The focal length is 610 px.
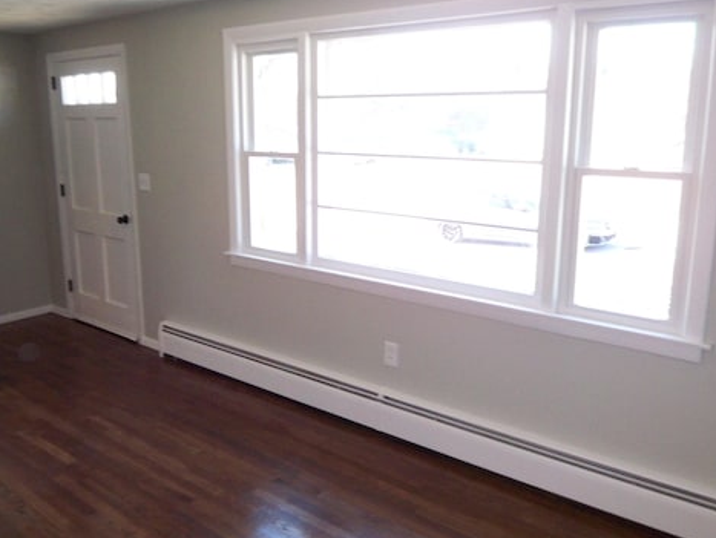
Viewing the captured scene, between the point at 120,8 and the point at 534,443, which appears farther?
the point at 120,8

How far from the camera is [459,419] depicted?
3.06 m

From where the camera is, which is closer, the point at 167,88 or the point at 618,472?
the point at 618,472

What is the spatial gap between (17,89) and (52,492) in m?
3.52

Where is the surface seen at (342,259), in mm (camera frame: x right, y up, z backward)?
(-91, 54, -3495)

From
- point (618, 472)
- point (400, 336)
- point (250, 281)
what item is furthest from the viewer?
point (250, 281)

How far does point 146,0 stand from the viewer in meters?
3.55

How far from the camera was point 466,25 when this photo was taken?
279 centimetres

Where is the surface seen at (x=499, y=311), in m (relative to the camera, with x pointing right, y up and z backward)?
(0.65, -0.19, -2.88)

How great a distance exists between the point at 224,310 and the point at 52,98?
8.07ft

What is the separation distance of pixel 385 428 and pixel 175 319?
1.85 meters

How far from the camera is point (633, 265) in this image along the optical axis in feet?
8.51

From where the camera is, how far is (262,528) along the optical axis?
2554mm

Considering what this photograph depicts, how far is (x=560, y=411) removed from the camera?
279 centimetres

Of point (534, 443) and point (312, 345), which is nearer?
point (534, 443)

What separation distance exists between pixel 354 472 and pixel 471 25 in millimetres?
2163

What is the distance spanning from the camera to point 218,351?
13.1 ft

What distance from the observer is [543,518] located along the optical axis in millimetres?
2648

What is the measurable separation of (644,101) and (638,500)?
1600 mm

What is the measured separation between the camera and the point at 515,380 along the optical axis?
2894 millimetres

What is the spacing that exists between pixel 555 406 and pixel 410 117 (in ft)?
5.05

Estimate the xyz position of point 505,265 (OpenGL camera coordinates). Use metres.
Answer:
(0.69, 0.02, -2.94)

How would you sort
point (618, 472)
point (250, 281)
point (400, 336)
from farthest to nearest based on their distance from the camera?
point (250, 281) → point (400, 336) → point (618, 472)
